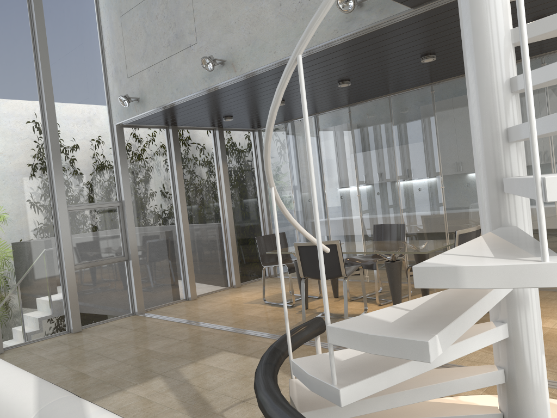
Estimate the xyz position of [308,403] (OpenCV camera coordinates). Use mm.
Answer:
(119, 769, 1906)

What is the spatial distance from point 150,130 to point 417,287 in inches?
257

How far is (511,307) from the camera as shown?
1988 mm

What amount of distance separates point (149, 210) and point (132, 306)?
4.62 ft

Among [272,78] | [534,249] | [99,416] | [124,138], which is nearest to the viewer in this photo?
[534,249]

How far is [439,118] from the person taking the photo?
6.32 meters

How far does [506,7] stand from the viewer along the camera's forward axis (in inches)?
77.1

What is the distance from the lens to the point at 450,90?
6196 millimetres

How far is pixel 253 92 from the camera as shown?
5.73 meters

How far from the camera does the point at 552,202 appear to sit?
18.0 feet

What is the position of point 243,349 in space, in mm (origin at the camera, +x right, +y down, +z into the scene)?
(-340, 1361, 4669)

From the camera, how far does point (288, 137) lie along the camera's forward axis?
8.18 m

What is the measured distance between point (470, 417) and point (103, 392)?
2.98 m

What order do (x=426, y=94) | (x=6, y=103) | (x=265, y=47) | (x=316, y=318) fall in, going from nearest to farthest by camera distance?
(x=316, y=318), (x=265, y=47), (x=6, y=103), (x=426, y=94)

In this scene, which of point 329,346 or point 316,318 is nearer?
point 329,346

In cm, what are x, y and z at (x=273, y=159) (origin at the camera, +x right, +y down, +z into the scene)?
(-9, -88, 851)

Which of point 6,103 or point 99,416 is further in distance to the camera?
point 6,103

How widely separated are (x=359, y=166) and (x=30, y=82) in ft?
15.1

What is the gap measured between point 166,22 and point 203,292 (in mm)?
4085

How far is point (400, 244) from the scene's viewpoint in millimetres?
5562

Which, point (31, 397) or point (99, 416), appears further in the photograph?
point (31, 397)

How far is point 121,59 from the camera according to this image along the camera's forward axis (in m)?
6.46

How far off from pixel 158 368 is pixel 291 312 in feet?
6.63
